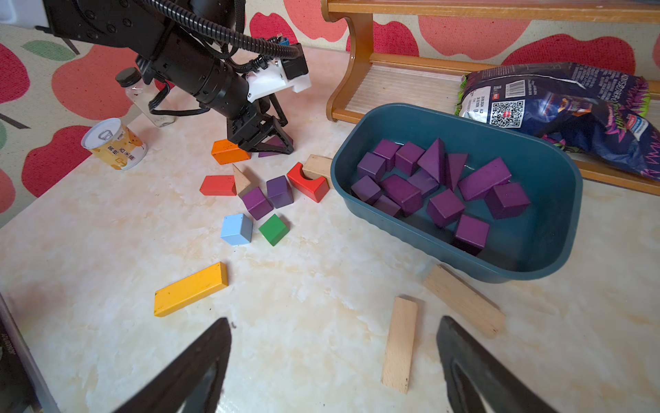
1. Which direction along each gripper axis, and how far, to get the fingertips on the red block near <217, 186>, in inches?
left 7.5 inches; down 2.5 inches; forward 11.1 inches
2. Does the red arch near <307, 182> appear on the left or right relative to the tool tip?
left
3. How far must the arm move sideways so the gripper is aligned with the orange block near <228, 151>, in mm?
left 182 millimeters
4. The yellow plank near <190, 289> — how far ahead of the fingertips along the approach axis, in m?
0.152 meters
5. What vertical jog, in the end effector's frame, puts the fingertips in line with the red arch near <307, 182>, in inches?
down 1.6 inches
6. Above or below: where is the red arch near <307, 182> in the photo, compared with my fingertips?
above
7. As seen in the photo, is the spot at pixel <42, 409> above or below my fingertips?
below
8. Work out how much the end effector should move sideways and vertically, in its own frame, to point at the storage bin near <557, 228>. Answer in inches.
right 8.5 inches; down 1.4 inches
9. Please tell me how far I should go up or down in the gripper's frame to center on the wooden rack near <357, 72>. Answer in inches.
up 3.6 inches
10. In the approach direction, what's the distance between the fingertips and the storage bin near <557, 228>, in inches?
5.0 inches
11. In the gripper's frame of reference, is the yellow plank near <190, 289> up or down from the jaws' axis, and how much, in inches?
down 5.6 inches
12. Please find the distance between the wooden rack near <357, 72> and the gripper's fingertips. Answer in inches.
17.6 inches
